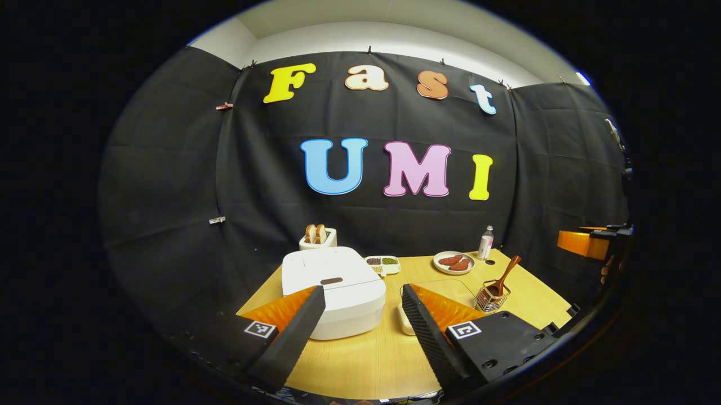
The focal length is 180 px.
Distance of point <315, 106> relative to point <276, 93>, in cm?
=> 27.9
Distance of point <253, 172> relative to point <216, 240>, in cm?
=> 47.6
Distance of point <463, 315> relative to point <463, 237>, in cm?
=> 94.0
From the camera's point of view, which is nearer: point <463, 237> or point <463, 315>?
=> point <463, 315>
